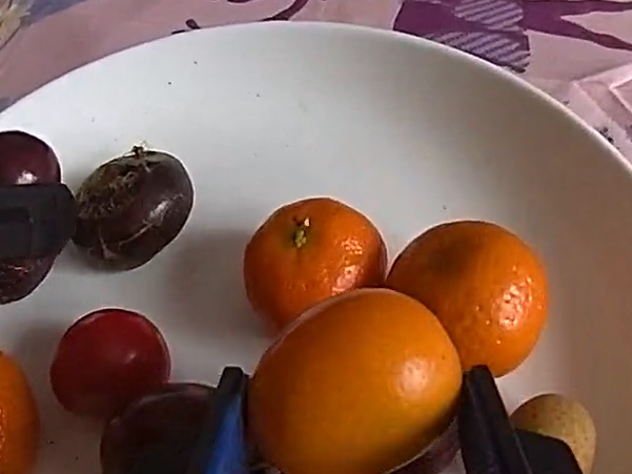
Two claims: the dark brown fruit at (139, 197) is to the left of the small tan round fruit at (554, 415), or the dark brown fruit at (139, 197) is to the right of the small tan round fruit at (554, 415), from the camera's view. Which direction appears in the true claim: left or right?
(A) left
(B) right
A
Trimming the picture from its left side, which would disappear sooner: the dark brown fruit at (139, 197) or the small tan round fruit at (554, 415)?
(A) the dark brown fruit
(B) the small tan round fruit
A
